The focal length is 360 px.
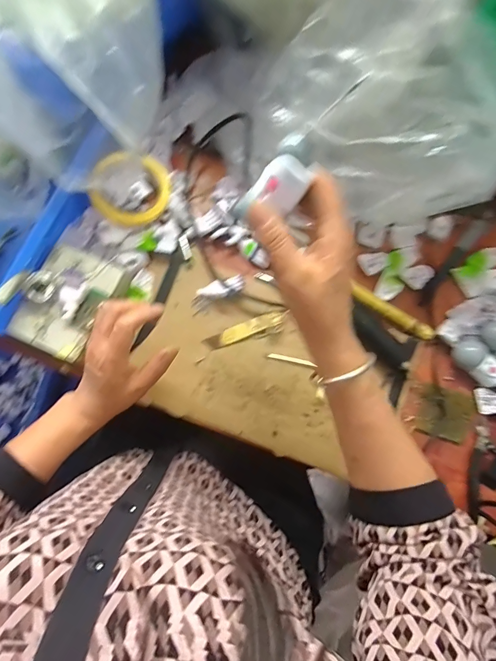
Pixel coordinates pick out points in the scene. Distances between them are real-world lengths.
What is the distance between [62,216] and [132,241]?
8.5cm

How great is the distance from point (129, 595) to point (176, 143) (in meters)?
0.525

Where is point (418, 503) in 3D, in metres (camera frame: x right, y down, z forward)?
(0.147, 0.150, 0.313)

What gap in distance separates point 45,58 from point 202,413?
1.294 feet

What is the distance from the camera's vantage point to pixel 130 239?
47.9 cm

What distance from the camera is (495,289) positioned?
0.463m

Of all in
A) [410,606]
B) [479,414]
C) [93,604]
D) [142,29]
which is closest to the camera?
[93,604]

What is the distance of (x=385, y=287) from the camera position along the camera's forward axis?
1.516 feet

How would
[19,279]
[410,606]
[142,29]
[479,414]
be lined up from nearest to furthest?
1. [410,606]
2. [142,29]
3. [19,279]
4. [479,414]

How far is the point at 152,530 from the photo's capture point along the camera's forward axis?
9.89 inches

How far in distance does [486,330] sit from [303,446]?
0.880 ft

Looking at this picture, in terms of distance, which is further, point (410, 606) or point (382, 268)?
point (382, 268)

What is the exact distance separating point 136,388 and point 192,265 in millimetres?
190

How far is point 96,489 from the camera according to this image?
0.324 meters

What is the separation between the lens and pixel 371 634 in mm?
228

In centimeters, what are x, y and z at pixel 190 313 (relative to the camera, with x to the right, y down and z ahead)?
(-7.5, -2.2, 47.1)

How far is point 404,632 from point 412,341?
0.310 metres

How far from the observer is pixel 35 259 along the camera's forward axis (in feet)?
1.377

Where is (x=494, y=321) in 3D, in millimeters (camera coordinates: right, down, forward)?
(305, -11, 447)

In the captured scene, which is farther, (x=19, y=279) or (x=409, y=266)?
(x=409, y=266)

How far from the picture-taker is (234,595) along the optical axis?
0.204 meters

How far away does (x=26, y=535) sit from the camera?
0.748 ft

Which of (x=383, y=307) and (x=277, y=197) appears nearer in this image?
(x=277, y=197)
